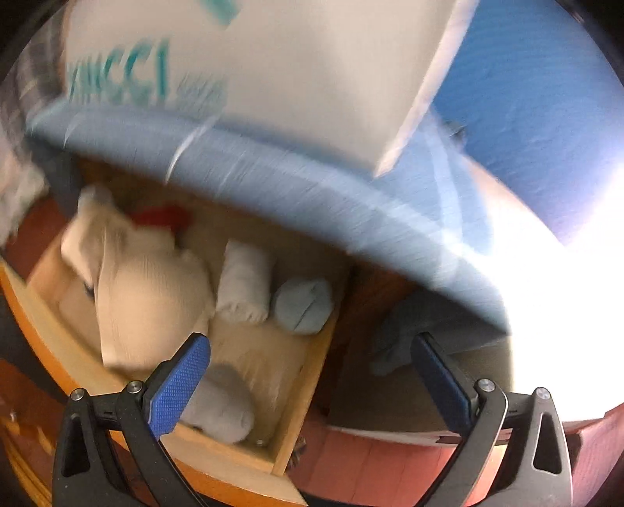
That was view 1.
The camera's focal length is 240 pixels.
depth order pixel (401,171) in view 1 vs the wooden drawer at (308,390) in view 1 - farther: wooden drawer at (308,390) in view 1
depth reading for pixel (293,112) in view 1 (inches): 3.4
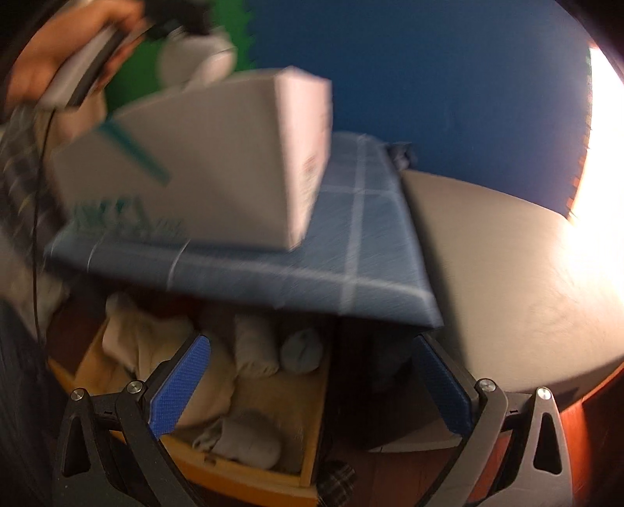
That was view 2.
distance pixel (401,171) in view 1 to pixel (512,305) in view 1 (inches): 3.7
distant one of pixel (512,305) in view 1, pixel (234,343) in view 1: pixel (234,343) in view 1
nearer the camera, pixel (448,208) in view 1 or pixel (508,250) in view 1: pixel (448,208) in view 1
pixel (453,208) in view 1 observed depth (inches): 4.2
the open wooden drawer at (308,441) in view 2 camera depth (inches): 7.6
